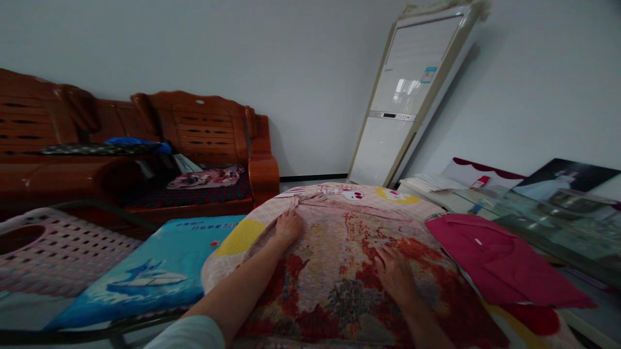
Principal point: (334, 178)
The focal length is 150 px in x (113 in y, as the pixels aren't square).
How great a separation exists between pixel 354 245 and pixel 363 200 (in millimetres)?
297

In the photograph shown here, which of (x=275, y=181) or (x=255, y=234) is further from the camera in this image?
(x=275, y=181)

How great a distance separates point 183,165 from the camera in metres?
1.015

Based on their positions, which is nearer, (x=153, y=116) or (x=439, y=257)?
(x=439, y=257)

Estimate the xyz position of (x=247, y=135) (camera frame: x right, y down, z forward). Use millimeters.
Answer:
(-655, -435, 1153)

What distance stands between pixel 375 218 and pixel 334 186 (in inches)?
12.72

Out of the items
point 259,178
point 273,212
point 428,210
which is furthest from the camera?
point 259,178

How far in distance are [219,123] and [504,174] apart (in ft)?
6.653

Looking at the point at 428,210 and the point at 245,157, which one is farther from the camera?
the point at 245,157

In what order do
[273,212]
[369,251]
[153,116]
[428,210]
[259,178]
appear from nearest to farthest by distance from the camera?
1. [369,251]
2. [273,212]
3. [428,210]
4. [259,178]
5. [153,116]

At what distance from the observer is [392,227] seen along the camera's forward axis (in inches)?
21.27

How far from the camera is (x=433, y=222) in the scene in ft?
1.698

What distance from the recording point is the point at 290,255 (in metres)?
0.391

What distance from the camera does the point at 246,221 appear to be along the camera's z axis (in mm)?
493

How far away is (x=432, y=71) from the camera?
92.3cm

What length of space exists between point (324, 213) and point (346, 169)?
1226 mm

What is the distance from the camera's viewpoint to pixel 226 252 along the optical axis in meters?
0.384

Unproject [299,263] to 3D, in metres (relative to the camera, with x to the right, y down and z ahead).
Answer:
(-0.085, 0.274, 0.376)

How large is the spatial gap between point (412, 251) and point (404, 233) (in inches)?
3.19

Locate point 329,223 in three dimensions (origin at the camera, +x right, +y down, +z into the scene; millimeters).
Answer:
(-13, 200, 515)

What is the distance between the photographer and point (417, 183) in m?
1.123

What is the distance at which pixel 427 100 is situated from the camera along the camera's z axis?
1.064m

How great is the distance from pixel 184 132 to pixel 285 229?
1.207 m
